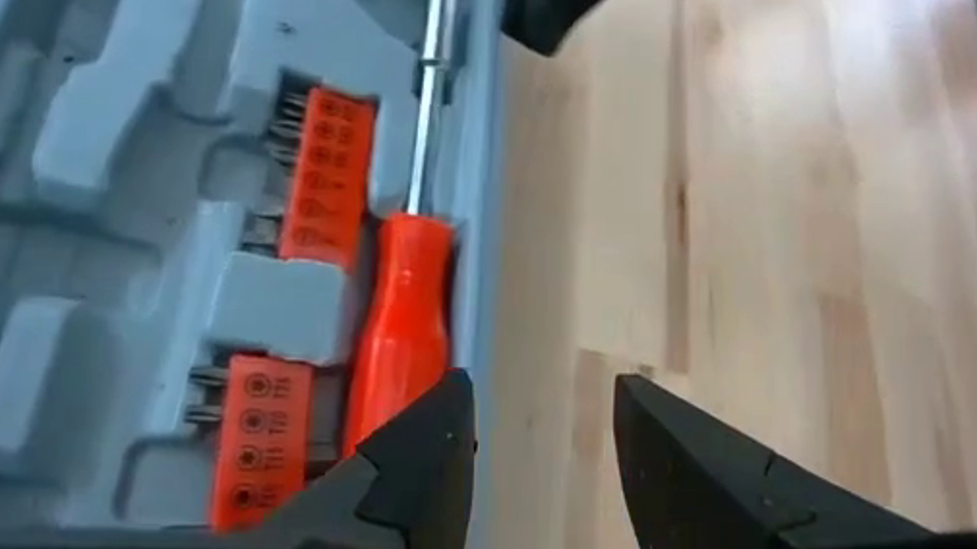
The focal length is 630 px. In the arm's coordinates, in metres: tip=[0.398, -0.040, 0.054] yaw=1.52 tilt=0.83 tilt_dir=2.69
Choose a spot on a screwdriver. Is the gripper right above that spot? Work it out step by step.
Screwdriver: pixel (405, 341)
Where the gripper would land: (433, 447)
Gap right in the picture ≈ -0.015 m
Gap up in the picture ≈ 0.020 m
Picture right, in the arm's axes = (cos(yaw), sin(yaw)) = (cos(1.52), sin(1.52)) = (0.051, 0.999)
Picture up, in the arm's axes = (-sin(yaw), cos(yaw)) = (-0.999, 0.051)
Move = gap right × picture right + gap up × picture up = -0.015 × (0.051, 0.999) + 0.020 × (-0.999, 0.051) = (-0.021, -0.014) m
Goal = tip + move = (0.398, -0.040) + (-0.021, -0.014) = (0.377, -0.054) m
Length of the move = √((-0.021)² + (-0.014)²) = 0.025 m
Lined up (within 0.02 m)? 0.025 ≥ 0.02, so no
